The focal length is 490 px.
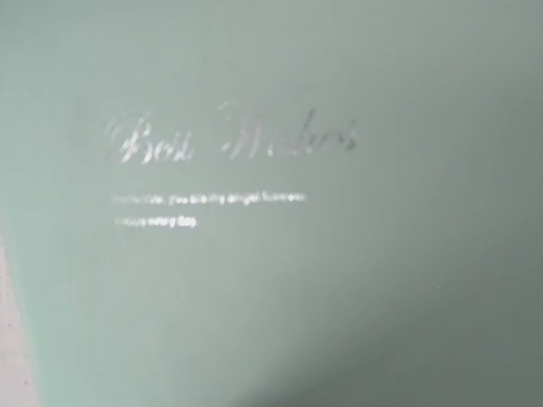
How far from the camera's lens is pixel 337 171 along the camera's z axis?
0.072 metres

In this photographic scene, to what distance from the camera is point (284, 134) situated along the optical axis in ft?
0.237

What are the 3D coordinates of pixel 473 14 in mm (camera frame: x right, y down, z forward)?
(25, -23, 64)

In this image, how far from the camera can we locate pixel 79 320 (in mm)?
87

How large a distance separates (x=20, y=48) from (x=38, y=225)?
3.0 cm

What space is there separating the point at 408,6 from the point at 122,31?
4.2 centimetres

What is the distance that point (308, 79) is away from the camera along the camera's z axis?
7.0 centimetres

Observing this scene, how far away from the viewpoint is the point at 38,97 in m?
0.078

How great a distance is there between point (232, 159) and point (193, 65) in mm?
15

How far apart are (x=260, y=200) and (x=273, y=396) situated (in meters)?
0.029

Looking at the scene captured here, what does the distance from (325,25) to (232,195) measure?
0.027 metres

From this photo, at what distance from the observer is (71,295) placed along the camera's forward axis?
0.086 meters

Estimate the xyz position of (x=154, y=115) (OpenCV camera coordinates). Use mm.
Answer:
(-19, -13, 75)

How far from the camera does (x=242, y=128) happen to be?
0.073 meters

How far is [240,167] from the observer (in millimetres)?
74

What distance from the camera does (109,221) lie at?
0.081m

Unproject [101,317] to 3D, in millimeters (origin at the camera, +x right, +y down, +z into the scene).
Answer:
(-31, 19, 85)
